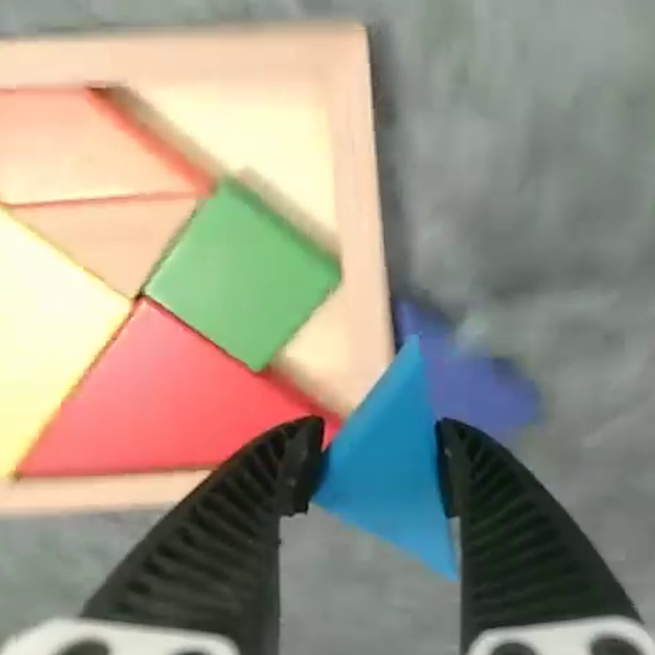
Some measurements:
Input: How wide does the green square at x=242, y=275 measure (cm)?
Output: About 4 centimeters
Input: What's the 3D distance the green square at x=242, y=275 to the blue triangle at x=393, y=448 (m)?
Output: About 0.07 meters
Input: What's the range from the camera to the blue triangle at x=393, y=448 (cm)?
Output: About 12 centimeters
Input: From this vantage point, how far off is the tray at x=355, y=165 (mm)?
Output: About 160 millimeters
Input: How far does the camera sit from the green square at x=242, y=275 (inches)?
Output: About 7 inches
